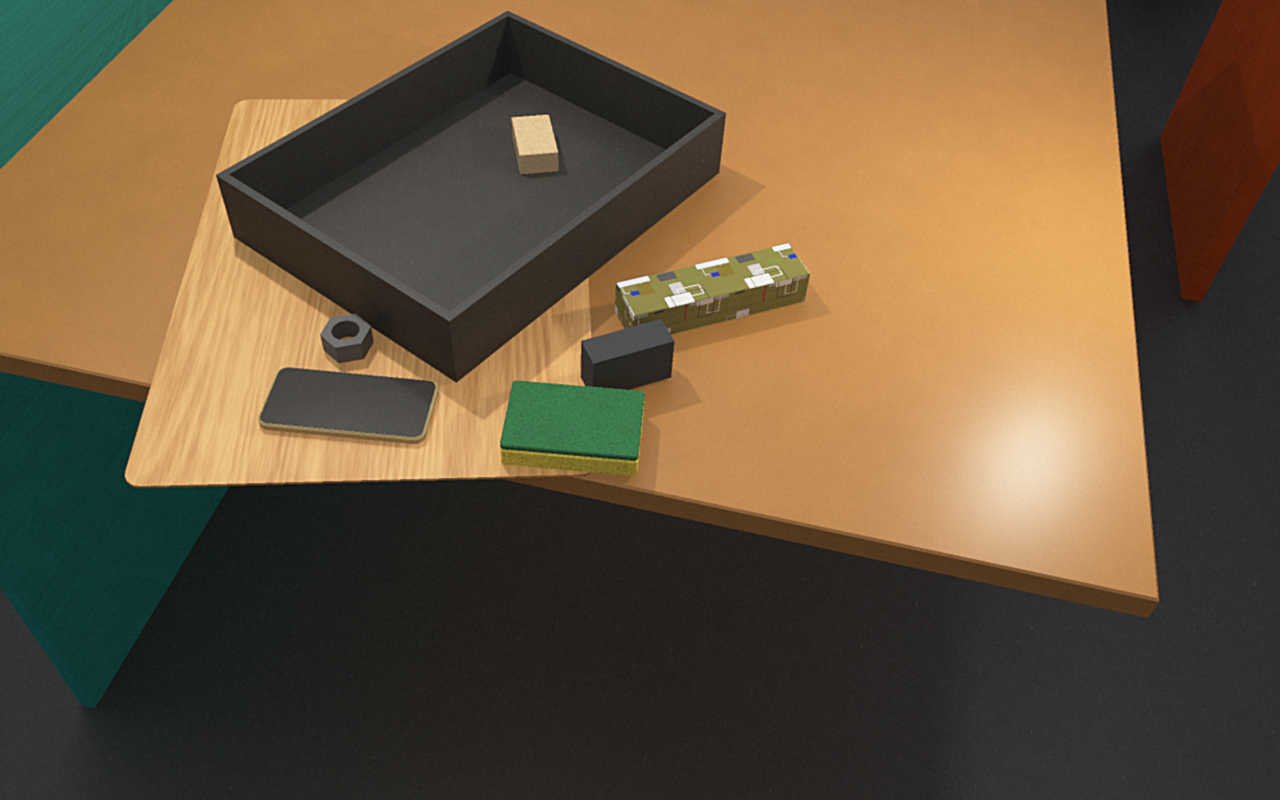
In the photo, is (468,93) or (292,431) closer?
(292,431)

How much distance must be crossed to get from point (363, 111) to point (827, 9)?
63.8 centimetres

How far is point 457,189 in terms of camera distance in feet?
3.83

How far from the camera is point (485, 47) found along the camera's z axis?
4.132 ft

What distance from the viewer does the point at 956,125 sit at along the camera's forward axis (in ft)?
4.25

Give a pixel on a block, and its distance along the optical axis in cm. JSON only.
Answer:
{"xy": [628, 357], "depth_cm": 96.5}

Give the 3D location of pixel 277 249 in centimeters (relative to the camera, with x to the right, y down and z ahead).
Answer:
(-34.0, -14.1, 106.3)

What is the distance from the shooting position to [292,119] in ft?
4.08

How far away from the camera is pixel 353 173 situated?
1179mm

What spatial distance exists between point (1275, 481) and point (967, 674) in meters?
0.70

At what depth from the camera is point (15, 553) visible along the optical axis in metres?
1.31

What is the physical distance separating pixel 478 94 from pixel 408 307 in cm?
41.5

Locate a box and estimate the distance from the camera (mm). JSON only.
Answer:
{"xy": [534, 144], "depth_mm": 1184}

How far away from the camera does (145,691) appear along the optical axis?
156.8 cm

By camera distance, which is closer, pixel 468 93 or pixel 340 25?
pixel 468 93

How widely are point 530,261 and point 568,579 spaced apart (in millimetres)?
826

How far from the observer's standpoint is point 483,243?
1114 millimetres

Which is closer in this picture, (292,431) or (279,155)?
(292,431)

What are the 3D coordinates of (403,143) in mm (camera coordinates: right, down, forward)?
(-254, -275, 1218)
